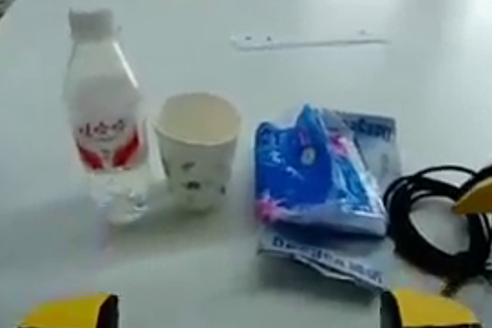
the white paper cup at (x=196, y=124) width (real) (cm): 5.5
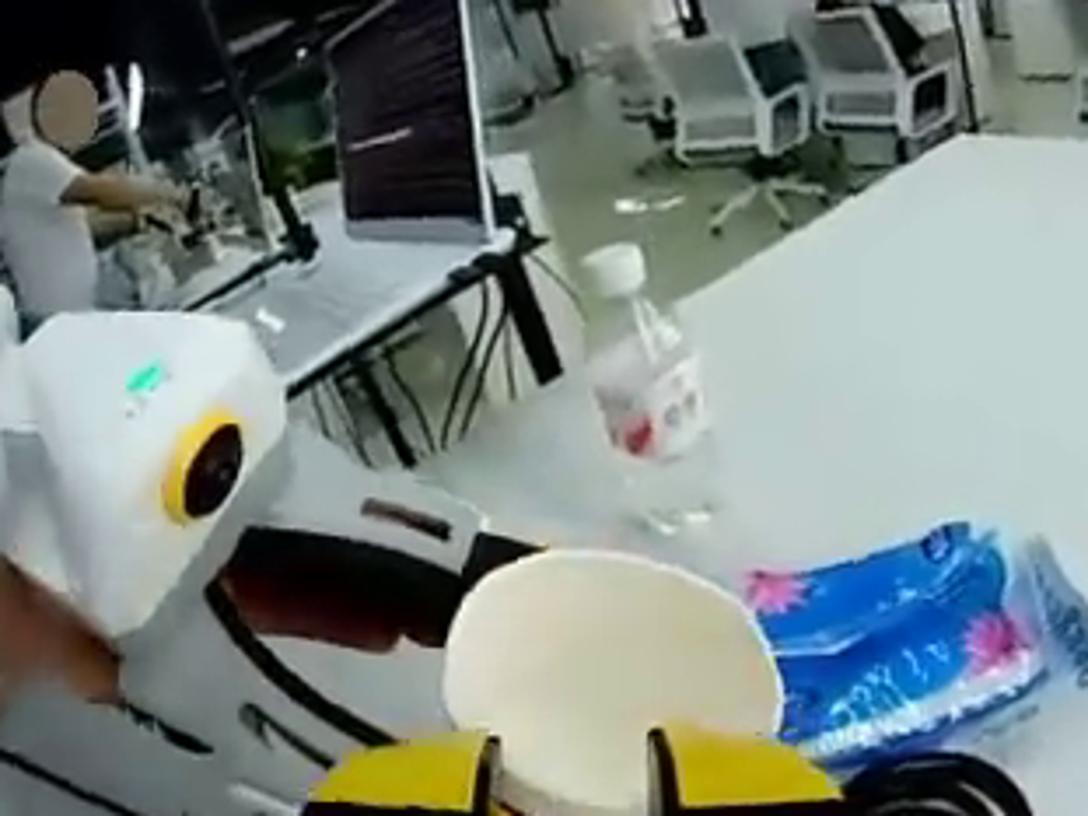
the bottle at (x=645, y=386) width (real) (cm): 5.5
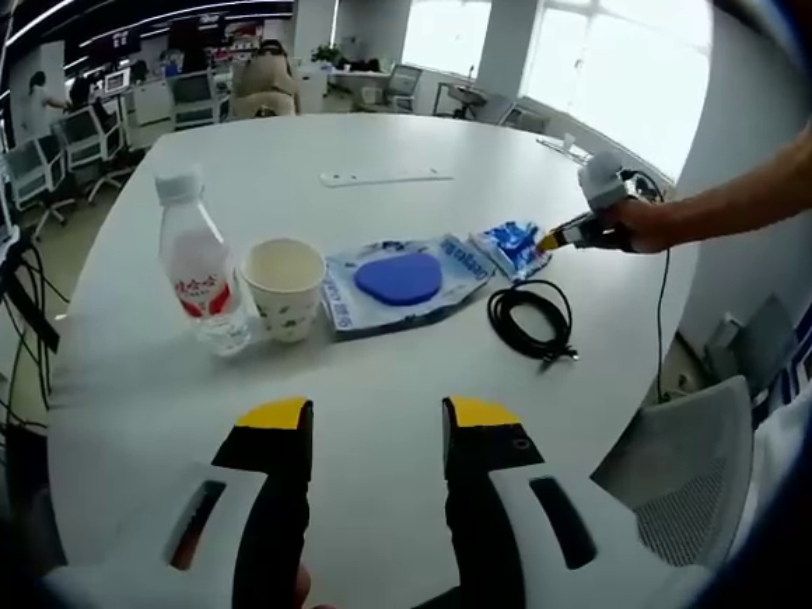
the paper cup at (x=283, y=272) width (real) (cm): 6.3
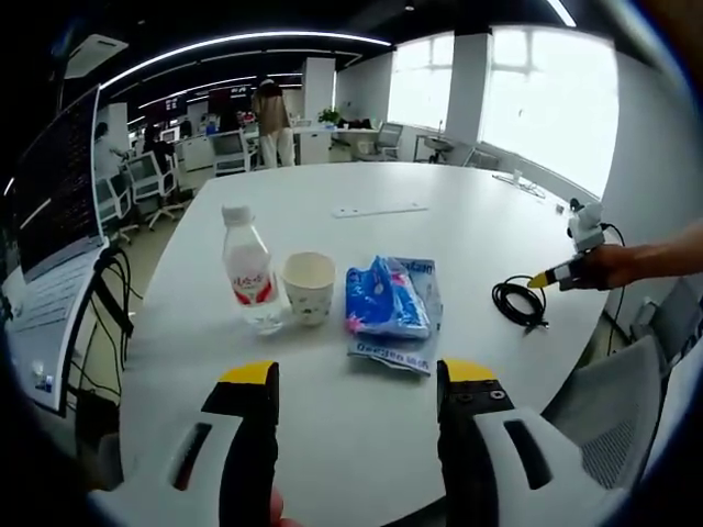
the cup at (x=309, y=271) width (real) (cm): 5.6
